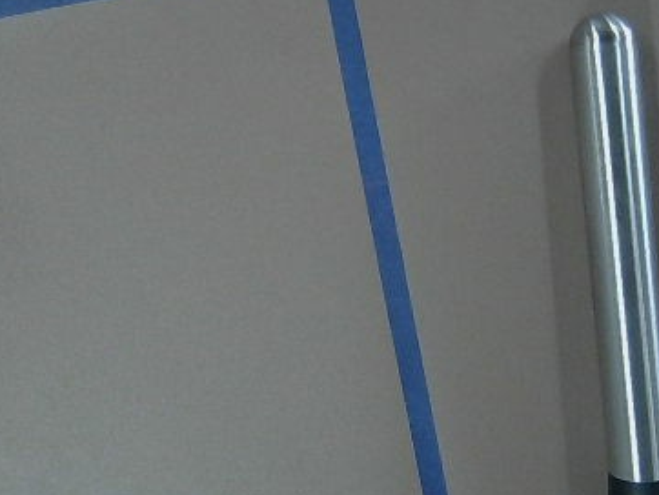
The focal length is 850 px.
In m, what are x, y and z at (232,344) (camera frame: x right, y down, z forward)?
(-0.038, 0.038, 0.338)

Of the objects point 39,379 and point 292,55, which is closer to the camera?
point 292,55

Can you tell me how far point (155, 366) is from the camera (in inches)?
13.42

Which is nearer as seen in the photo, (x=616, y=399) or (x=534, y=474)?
(x=616, y=399)

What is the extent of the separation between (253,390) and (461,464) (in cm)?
8.9

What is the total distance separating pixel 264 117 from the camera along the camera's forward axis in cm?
32.5

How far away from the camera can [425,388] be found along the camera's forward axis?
338 millimetres

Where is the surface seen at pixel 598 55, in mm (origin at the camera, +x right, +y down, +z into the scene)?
(98, -70, 302)

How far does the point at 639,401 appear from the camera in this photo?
31.6 centimetres

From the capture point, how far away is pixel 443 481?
343 mm

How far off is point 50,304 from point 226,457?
0.303 feet

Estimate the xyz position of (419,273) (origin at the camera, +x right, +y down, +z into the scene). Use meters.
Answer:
(0.035, 0.010, 0.331)

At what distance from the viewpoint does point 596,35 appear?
301 millimetres

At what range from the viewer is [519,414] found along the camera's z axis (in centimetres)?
33.8

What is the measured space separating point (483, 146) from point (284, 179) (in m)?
0.078

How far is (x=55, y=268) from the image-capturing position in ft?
1.105

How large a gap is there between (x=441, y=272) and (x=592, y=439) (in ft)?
0.301

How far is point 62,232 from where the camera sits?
0.334 metres

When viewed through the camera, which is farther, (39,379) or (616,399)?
(39,379)

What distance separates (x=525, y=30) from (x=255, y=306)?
0.149 m
